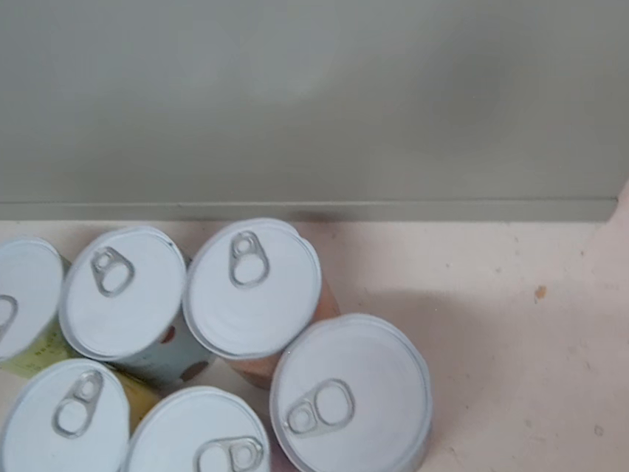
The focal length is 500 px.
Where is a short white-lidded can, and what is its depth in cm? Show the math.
Position in the image: (351, 395)
Edge pixels: (275, 378), (431, 424)
Size in pixels = sqrt((431 - 275)**2 + (424 - 378)**2) = 163 px
Actual size ~ 7.5 cm
Depth = focal length * actual size / size in pixels = 500 * 7.5 / 163 = 23.0 cm
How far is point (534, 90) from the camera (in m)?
0.218
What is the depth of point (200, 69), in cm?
23.1
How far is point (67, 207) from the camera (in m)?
0.364
